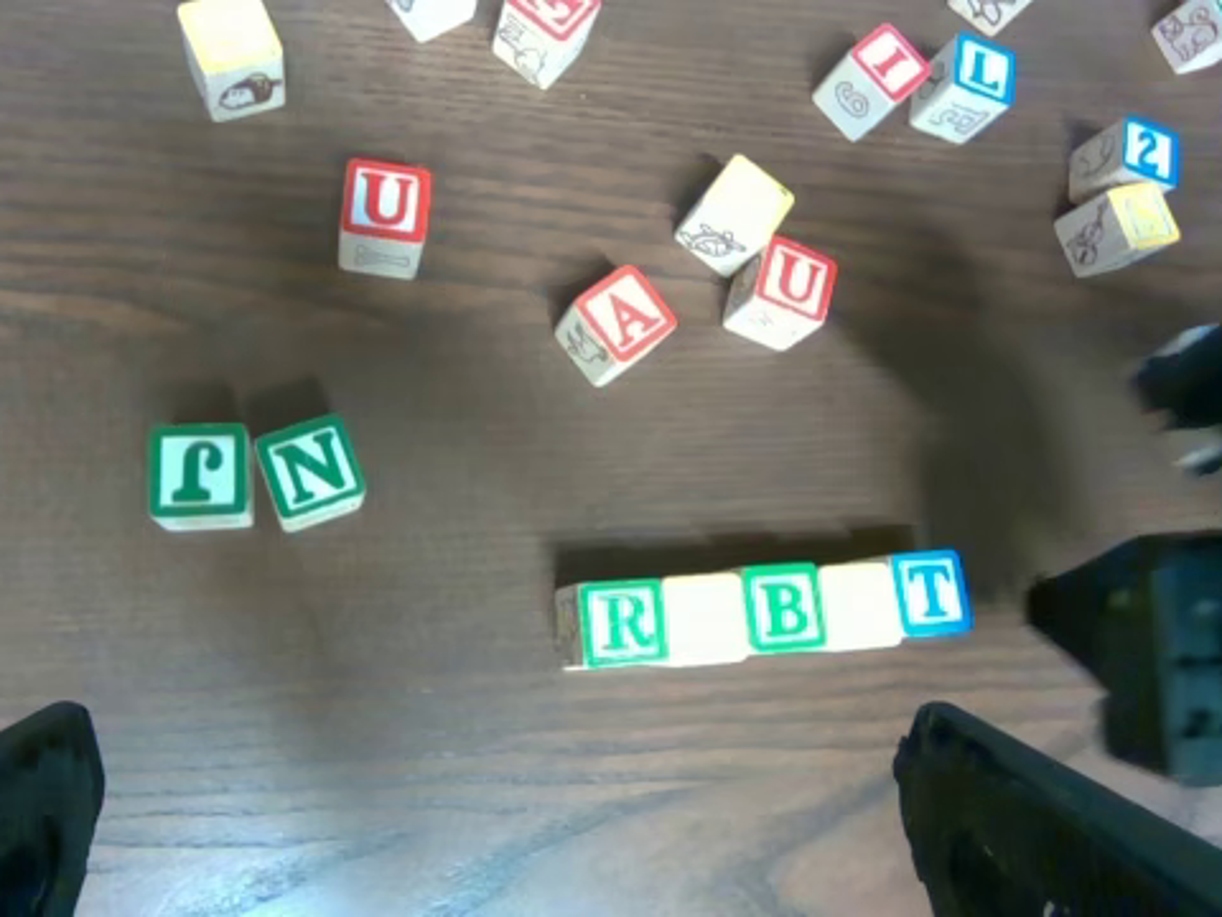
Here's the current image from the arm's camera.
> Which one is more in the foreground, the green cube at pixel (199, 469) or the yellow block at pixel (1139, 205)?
The green cube
